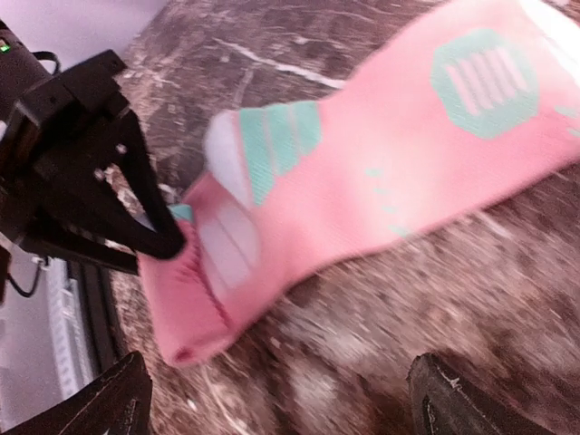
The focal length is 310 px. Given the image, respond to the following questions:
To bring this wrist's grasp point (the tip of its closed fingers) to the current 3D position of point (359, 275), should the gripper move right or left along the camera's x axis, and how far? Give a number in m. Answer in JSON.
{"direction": "right", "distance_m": 0.031}

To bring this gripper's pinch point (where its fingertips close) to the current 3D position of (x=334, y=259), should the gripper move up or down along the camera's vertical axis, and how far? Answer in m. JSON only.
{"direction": "up", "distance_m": 0.035}

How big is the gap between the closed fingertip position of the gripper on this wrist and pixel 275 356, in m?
0.03

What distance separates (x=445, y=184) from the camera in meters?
0.11

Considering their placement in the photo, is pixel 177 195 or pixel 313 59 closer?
pixel 313 59

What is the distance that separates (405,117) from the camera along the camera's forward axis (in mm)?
116

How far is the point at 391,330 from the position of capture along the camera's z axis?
0.11 meters

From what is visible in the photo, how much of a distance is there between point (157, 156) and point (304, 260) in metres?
0.16

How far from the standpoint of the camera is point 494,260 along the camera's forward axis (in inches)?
3.71

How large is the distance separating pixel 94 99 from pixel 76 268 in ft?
0.69

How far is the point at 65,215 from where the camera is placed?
10.4cm

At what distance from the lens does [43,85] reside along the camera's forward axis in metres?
0.08

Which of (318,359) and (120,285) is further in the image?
(120,285)

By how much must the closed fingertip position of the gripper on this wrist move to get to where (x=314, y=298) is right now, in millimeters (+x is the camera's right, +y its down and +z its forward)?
(14, -18, 33)

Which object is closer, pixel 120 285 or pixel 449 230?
pixel 449 230

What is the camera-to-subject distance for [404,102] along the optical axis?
117 mm

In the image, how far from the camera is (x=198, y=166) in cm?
19.5

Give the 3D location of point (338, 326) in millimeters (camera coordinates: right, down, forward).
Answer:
(23, 43, 117)

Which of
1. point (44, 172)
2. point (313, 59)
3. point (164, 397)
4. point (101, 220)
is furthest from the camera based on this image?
point (313, 59)

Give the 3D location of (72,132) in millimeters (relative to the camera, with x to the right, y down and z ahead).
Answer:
(-84, -34, 102)

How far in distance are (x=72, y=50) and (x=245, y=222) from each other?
53.3 cm

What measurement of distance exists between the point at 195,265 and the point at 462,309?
0.402ft

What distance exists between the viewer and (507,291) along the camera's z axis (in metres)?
0.09

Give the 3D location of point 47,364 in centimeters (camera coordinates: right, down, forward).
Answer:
(-24.4, 15.3, 23.5)

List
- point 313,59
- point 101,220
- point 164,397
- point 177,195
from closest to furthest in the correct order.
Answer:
point 101,220 < point 164,397 < point 313,59 < point 177,195

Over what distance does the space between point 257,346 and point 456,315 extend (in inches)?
3.35

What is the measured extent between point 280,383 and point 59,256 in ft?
0.40
